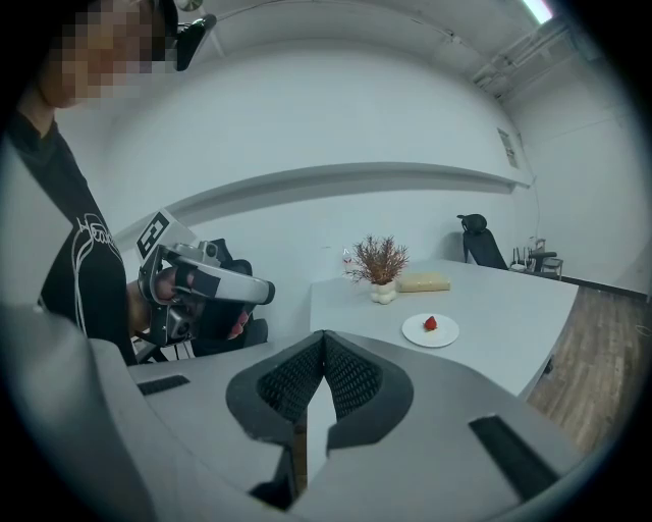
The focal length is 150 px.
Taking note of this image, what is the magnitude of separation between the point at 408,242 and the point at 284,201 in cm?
93.4

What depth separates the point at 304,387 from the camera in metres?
0.082

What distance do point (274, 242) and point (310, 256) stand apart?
0.255 meters

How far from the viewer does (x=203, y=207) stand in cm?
90.4

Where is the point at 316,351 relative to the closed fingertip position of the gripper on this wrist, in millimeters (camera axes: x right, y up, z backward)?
(0, -12, 9)

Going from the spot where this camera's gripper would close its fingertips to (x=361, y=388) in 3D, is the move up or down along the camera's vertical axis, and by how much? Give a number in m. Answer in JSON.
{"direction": "down", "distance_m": 0.018}

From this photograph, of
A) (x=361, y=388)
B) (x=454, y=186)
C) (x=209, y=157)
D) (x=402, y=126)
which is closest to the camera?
(x=361, y=388)

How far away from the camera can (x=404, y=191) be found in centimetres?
103.6

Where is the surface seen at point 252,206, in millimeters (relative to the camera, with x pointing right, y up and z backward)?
(-494, 348, -944)

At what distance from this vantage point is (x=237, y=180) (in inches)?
30.76

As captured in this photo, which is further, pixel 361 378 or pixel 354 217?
pixel 354 217

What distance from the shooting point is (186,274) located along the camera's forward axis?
0.395 feet

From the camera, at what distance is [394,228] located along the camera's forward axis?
1057 millimetres

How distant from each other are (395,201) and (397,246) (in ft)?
1.089

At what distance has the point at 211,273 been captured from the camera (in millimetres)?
122

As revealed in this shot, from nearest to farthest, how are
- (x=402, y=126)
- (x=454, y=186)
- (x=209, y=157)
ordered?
(x=209, y=157)
(x=402, y=126)
(x=454, y=186)

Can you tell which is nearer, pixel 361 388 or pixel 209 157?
pixel 361 388

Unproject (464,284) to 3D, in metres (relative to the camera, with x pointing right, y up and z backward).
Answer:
(0.608, -0.117, -0.539)

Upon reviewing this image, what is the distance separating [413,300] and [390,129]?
1091 millimetres

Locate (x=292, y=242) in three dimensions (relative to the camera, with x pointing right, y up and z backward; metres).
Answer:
(-0.218, 0.107, -0.996)

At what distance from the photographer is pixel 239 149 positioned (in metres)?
0.757

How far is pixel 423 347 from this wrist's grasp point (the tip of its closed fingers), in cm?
34.6

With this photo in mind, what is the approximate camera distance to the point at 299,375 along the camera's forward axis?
0.080 metres

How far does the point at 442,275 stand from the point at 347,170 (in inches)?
32.80

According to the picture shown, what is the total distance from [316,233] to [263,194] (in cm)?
44.8

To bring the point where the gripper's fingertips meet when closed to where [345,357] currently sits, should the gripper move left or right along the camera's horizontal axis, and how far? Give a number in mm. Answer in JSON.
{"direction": "right", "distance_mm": 19}

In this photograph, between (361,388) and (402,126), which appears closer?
(361,388)
